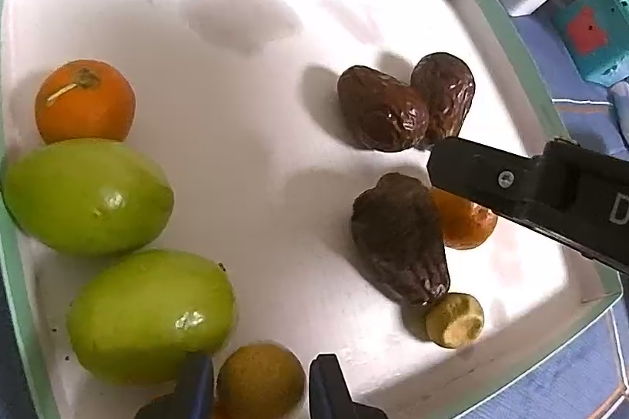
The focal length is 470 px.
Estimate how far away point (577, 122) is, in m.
0.304
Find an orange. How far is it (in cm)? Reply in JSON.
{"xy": [83, 96], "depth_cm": 14.0}
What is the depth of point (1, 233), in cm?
12.3
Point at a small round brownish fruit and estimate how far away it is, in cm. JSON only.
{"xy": [455, 319], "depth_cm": 17.9}
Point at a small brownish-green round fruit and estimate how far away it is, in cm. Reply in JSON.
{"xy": [262, 381], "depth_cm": 12.2}
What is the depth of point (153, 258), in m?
0.133
